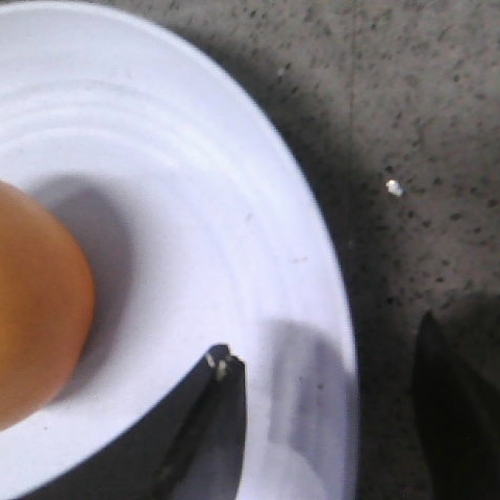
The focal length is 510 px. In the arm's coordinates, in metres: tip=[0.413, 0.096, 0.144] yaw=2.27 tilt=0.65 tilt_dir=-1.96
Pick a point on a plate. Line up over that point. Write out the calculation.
Plate: pixel (114, 120)
Spot straight below the gripper: (328, 378)
Error right in the image ≈ -0.074 m
Error up in the image ≈ 0.079 m
Image right, in the arm's axes = (cos(yaw), sin(yaw)) = (cos(2.27), sin(2.27)) = (-0.644, 0.765)
Image up, in the arm's axes = (-sin(yaw), cos(yaw)) = (-0.765, -0.644)
Move = error right × image right + error up × image up = -0.074 × (-0.644, 0.765) + 0.079 × (-0.765, -0.644) = (-0.013, -0.107) m
New position = tip + move = (0.413, 0.096) + (-0.013, -0.107) = (0.400, -0.011) m
Length of the move = √((-0.013)² + (-0.107)²) = 0.108 m
Lined up before moving (within 0.02 m)? 0.108 ≥ 0.02, so no
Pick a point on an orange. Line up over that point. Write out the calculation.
Orange: pixel (40, 285)
Spot straight below the gripper: (328, 378)
Error right in the image ≈ -0.069 m
Error up in the image ≈ 0.022 m
Image right, in the arm's axes = (cos(yaw), sin(yaw)) = (cos(2.27), sin(2.27)) = (-0.644, 0.765)
Image up, in the arm's axes = (-sin(yaw), cos(yaw)) = (-0.765, -0.644)
Move = error right × image right + error up × image up = -0.069 × (-0.644, 0.765) + 0.022 × (-0.765, -0.644) = (0.028, -0.067) m
New position = tip + move = (0.413, 0.096) + (0.028, -0.067) = (0.441, 0.029) m
Length of the move = √(0.028² + (-0.067)²) = 0.073 m
Lined up before moving (within 0.02 m)? 0.073 ≥ 0.02, so no
